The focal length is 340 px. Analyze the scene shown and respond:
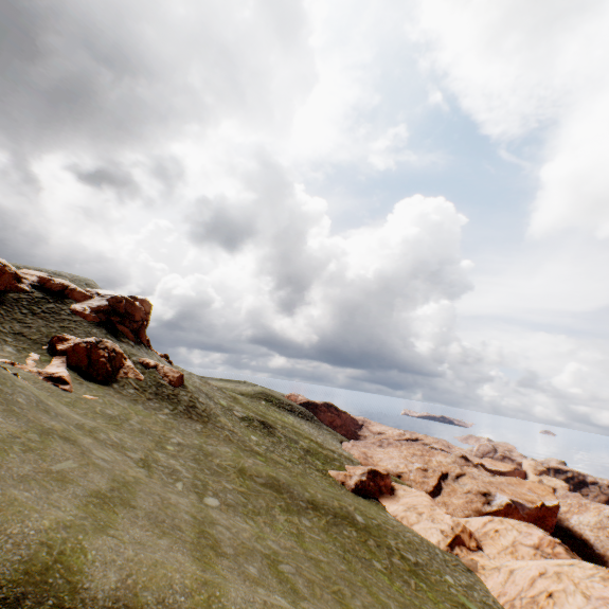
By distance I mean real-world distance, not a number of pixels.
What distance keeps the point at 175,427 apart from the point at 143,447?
325 inches

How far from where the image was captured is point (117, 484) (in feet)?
37.4

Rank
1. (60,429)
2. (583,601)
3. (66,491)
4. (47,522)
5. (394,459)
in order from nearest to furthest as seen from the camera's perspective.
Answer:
(47,522)
(66,491)
(60,429)
(583,601)
(394,459)

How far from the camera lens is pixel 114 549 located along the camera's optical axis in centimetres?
708

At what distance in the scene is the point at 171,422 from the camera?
28.6 m

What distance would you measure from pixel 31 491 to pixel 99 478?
3.89m

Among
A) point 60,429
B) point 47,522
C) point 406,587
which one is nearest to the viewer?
point 47,522

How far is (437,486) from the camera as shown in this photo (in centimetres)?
5860

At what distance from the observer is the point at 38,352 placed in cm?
2732

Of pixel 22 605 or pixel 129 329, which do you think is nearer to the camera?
pixel 22 605

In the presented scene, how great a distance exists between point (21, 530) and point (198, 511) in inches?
364

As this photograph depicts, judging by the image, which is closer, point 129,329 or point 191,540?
point 191,540

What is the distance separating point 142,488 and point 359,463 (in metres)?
51.9

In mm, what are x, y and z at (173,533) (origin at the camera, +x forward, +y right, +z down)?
(10275, -4047, 7033)

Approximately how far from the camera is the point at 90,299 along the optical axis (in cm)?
3804

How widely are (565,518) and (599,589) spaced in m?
64.0

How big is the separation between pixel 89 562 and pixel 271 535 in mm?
13574

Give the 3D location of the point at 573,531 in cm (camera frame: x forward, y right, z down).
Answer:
(6658, 5112, 4334)

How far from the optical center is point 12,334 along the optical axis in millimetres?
27905

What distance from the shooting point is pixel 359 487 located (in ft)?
135

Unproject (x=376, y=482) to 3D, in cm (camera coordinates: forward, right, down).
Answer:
(4577, 953, 2389)

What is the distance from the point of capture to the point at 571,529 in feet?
222

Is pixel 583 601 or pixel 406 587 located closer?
pixel 406 587
